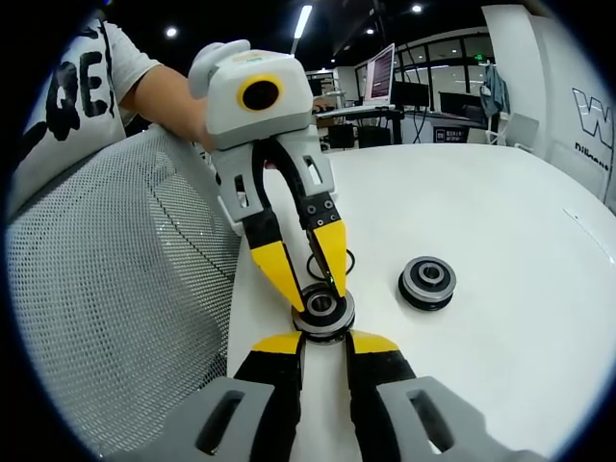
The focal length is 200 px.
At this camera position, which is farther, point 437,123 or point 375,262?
point 437,123

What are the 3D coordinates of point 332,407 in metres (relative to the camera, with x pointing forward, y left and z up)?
(0.086, -0.008, -0.098)

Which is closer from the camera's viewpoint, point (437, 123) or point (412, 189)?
point (412, 189)

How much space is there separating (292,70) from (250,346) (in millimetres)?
176

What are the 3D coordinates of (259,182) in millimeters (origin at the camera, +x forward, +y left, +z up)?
(133, 40, 37)

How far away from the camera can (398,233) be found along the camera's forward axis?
0.667ft

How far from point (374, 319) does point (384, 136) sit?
8.149ft

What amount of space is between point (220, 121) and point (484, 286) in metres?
0.223

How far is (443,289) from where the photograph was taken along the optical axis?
0.119m

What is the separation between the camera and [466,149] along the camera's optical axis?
46.7 centimetres

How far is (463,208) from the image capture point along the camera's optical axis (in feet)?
0.728

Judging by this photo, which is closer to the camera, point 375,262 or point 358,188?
point 375,262

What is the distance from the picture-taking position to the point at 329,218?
0.130m

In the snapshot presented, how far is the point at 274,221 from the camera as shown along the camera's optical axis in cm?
12.7

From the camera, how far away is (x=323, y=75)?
3.849 meters

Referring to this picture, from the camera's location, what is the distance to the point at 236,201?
0.123 m

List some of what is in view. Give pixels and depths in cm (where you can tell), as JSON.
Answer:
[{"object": "wheel", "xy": [323, 308], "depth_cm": 12.8}, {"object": "loose black rubber ring", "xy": [353, 261]}]

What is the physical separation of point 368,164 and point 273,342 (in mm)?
392
